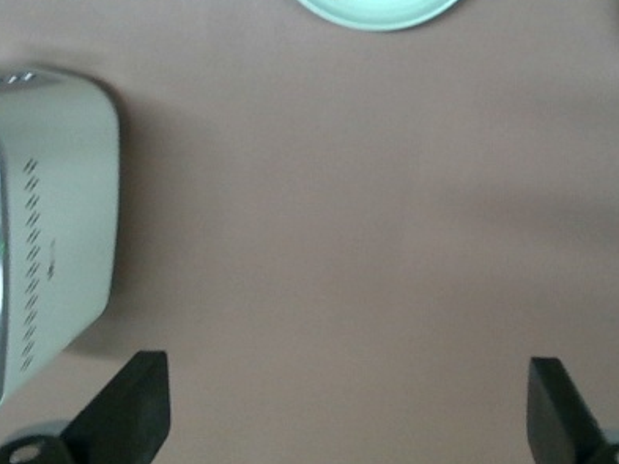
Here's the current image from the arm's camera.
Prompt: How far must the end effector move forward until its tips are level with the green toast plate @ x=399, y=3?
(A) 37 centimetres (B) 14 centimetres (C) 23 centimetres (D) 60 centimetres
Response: A

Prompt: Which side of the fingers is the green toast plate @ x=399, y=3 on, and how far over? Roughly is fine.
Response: right by 2 centimetres

